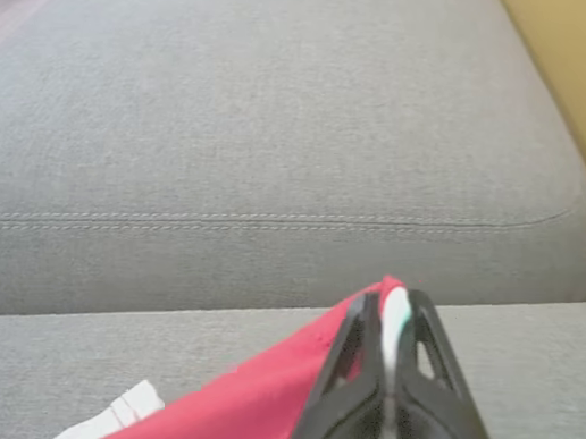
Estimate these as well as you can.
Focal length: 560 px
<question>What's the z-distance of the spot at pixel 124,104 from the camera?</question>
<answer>18.0 in.</answer>
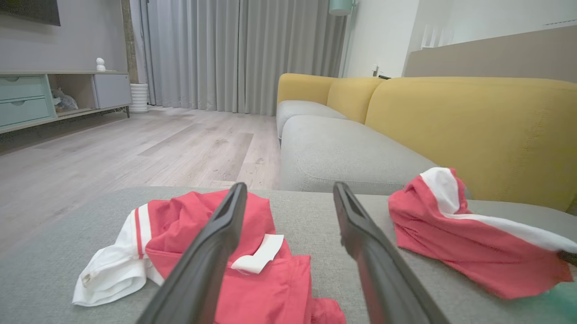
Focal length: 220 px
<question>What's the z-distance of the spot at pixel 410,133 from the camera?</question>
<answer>42.4 in.</answer>
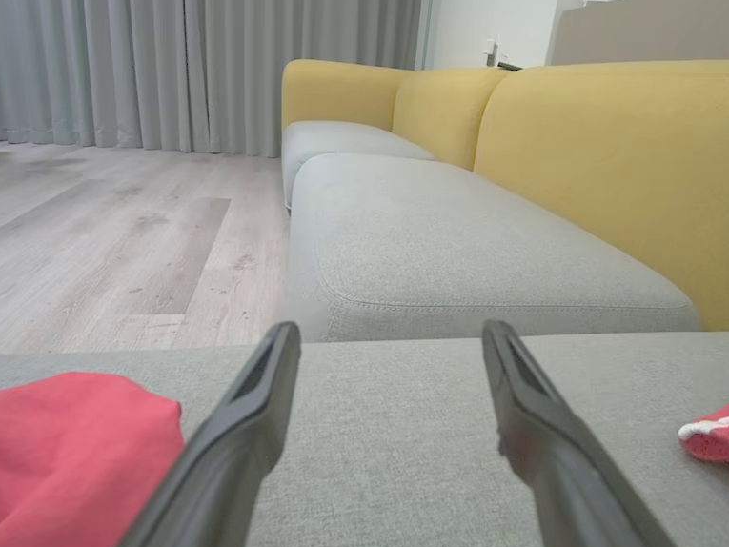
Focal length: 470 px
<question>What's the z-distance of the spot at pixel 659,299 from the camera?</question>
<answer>24.1 in.</answer>
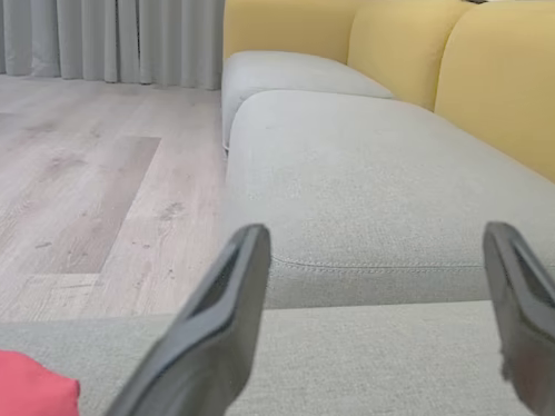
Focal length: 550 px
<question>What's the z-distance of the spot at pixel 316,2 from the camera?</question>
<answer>104.4 in.</answer>
